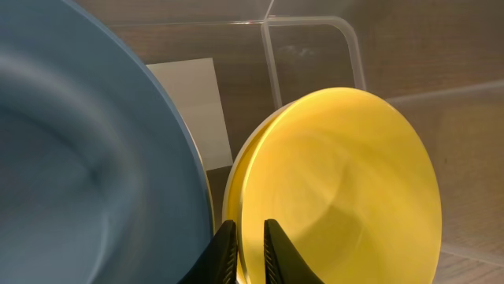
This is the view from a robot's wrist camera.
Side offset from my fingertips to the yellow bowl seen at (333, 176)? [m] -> Relative to the jaws, the side-to-side position of the yellow bowl seen at (333, 176) is 0.050 m to the right.
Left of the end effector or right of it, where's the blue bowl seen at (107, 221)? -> Horizontally, the blue bowl seen at (107, 221) is offset from the gripper to the left.
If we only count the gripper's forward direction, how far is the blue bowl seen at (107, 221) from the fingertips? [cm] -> The remaining forward travel before the fingers are even with the blue bowl seen at (107, 221) is 2.5 cm.
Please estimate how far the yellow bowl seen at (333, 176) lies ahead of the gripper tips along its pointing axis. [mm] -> Counting only the direction the gripper points, the yellow bowl seen at (333, 176) is ahead of the jaw tips by 61 mm.
